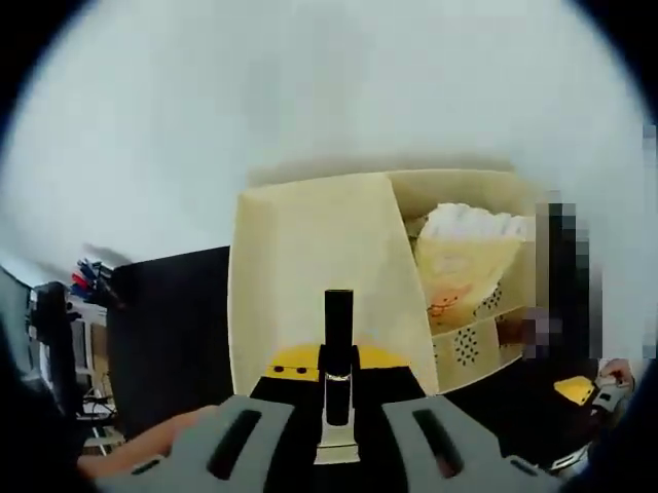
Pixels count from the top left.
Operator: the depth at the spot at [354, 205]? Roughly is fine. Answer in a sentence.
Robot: The z-distance from the camera to the spot at [354, 205] is 168 millimetres.
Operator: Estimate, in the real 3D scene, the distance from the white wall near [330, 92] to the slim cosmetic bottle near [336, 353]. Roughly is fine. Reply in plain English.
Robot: Straight-line distance, the white wall near [330, 92] to the slim cosmetic bottle near [336, 353]: 182 millimetres.
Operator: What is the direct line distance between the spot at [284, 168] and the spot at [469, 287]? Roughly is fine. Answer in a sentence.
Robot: The spot at [284, 168] and the spot at [469, 287] are 222 millimetres apart.
